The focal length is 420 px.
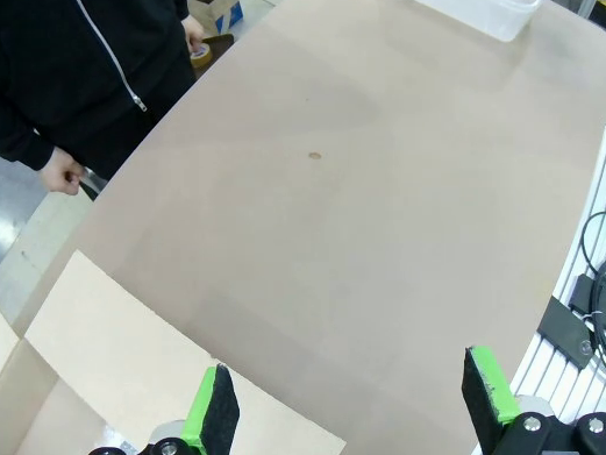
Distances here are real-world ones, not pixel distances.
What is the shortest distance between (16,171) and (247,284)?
1.799 meters

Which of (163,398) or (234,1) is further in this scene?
(234,1)

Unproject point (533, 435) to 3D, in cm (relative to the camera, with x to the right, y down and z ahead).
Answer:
(5.4, 4.9, 8.0)

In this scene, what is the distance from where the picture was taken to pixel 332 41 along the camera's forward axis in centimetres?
64.0

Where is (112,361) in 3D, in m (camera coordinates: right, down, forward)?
(-0.189, 0.128, 0.369)

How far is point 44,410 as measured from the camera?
453mm

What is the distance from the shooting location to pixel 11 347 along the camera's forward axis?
1.262ft

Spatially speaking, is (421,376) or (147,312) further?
(421,376)

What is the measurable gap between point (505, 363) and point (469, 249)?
0.147m

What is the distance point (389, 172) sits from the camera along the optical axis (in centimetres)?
54.0

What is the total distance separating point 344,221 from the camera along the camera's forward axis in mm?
519

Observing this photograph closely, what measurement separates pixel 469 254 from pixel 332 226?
174 millimetres

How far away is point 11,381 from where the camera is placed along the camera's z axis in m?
0.392

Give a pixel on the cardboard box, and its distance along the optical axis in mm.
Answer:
[133,365], 366 mm

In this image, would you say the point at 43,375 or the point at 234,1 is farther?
the point at 234,1

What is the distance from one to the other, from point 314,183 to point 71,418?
44.7cm

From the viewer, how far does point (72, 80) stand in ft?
1.818

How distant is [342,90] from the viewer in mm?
598
